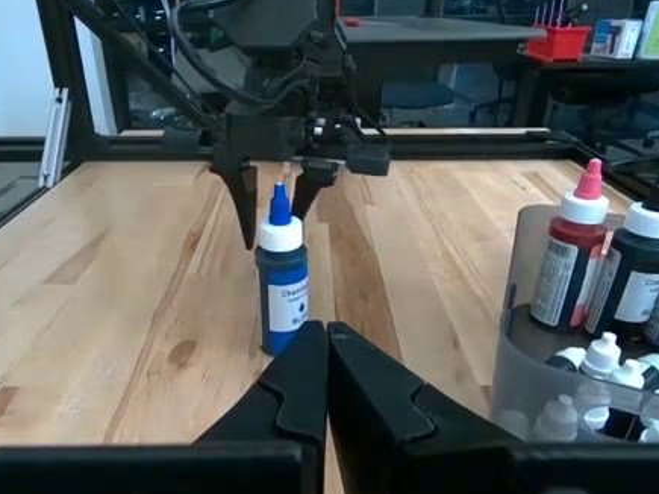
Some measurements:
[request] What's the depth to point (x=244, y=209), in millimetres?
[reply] Looks like 405 millimetres.
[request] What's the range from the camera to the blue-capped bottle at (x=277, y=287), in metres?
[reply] About 0.310 metres.
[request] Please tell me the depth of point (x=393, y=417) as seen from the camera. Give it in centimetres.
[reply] Around 6.4 centimetres.
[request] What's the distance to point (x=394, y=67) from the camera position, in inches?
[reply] Estimated at 41.0 inches.
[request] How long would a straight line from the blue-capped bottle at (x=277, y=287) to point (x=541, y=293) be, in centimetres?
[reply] The distance is about 19.2 centimetres.
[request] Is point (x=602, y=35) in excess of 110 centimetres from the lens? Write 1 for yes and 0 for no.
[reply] 1
